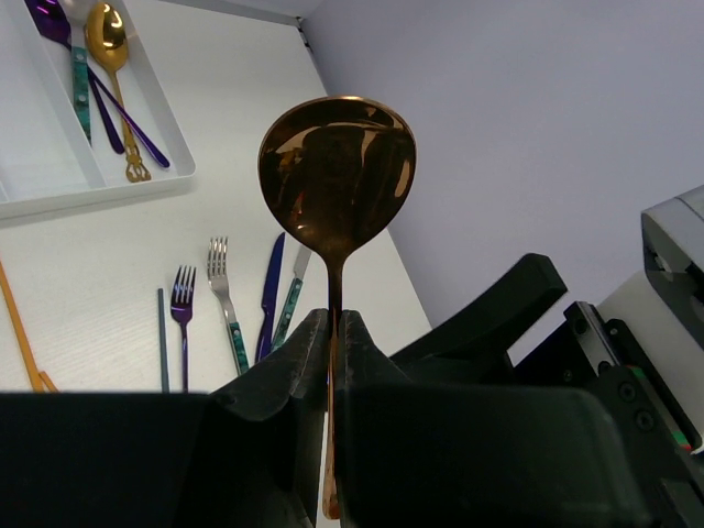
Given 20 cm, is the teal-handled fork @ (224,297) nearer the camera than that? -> No.
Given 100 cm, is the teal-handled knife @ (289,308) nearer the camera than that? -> Yes.
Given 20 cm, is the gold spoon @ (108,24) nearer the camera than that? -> No.
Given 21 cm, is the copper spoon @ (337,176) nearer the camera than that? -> Yes.
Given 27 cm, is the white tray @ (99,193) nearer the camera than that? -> No.
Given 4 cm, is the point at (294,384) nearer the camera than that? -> No.
